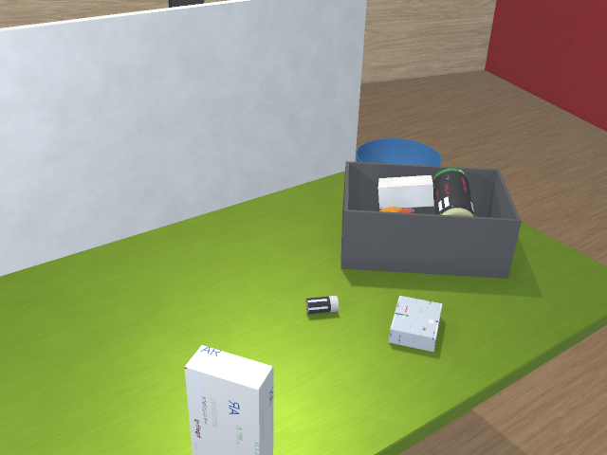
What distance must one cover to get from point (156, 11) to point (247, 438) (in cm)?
87.1

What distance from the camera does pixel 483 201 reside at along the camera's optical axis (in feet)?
4.284

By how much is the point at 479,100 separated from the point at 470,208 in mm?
3083

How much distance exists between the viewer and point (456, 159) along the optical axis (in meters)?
3.292

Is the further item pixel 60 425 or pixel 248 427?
pixel 60 425

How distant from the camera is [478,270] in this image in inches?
45.70

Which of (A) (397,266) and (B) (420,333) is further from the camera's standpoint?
(A) (397,266)

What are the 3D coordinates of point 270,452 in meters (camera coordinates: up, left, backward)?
(-0.268, 0.039, -0.773)

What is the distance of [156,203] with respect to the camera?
145.2 centimetres

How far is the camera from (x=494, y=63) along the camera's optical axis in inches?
175.73

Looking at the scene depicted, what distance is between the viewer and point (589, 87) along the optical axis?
3.723 meters

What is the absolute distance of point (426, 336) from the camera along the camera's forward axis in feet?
3.226

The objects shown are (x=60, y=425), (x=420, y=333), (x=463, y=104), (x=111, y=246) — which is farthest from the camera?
(x=463, y=104)

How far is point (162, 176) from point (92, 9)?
7.823 ft

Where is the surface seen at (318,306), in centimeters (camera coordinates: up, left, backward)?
(-12.8, -2.4, -105.1)

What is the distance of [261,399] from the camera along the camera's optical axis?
696 millimetres

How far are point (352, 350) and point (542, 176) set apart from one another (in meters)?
2.453

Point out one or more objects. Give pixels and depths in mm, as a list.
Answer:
- battery (321, 304): 1053 mm
